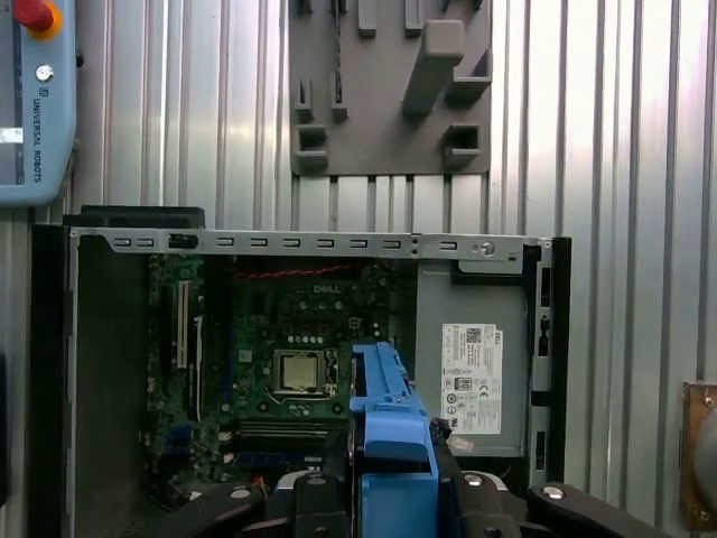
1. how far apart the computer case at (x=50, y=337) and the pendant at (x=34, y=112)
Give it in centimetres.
approx. 25.8 centimeters
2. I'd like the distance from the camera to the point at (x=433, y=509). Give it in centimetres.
approx. 11.6 centimeters
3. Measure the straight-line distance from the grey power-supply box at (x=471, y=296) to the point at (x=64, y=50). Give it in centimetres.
approx. 44.0 centimeters
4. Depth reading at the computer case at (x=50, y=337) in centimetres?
approx. 29.2 centimeters
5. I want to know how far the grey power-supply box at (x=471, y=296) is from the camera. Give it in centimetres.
approx. 30.9 centimeters
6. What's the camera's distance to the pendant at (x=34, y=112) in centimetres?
approx. 42.0 centimeters
